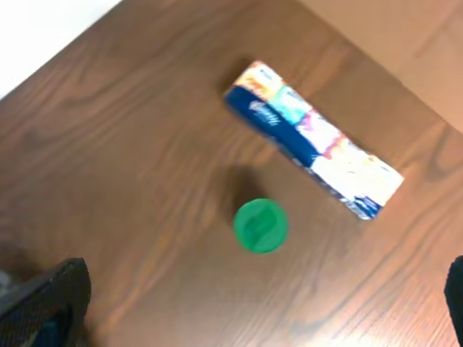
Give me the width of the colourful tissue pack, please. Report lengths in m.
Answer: 0.073
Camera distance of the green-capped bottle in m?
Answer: 0.381
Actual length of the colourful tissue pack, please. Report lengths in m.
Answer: 0.268
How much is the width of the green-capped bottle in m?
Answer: 0.067
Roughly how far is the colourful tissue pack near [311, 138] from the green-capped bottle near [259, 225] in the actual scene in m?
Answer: 0.139
